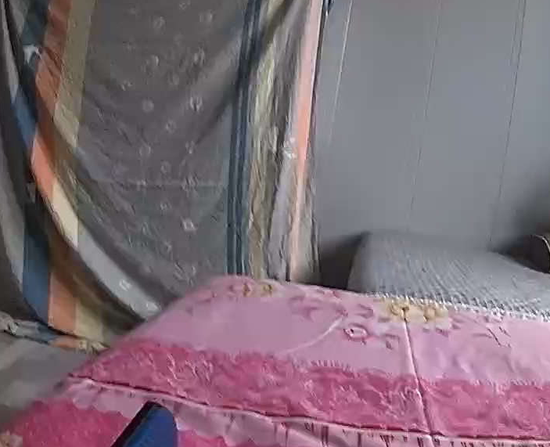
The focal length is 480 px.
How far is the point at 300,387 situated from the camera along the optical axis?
499mm

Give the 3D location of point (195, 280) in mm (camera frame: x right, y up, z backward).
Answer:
(-292, -202, -1737)

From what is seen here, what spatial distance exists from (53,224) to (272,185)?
90.2 centimetres

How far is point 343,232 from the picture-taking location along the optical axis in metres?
2.156

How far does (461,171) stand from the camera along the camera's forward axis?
80.28 inches

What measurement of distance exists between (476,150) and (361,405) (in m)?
1.821

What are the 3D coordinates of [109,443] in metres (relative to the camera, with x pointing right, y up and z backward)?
(-0.151, -0.182, -0.368)

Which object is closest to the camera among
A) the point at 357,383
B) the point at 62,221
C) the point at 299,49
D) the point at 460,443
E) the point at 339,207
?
the point at 460,443

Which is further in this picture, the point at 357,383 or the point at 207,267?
the point at 207,267

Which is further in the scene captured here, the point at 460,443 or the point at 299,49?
the point at 299,49

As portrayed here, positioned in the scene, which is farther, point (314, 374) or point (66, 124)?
point (66, 124)

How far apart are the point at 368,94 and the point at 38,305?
5.505 ft

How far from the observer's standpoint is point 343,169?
2.116m

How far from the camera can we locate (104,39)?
5.522ft

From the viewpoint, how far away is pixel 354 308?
755 mm

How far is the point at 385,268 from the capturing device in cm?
150.7

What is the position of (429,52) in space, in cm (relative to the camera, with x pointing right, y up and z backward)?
(66.0, 77.7, -198.0)

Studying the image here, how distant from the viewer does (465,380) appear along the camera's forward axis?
52.3 centimetres

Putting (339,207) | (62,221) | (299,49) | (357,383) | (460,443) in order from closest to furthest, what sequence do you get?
(460,443) < (357,383) < (299,49) < (62,221) < (339,207)

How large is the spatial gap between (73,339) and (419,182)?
5.342 ft

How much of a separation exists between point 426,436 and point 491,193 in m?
1.858

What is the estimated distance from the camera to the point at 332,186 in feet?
7.002

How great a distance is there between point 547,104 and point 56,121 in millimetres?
2122
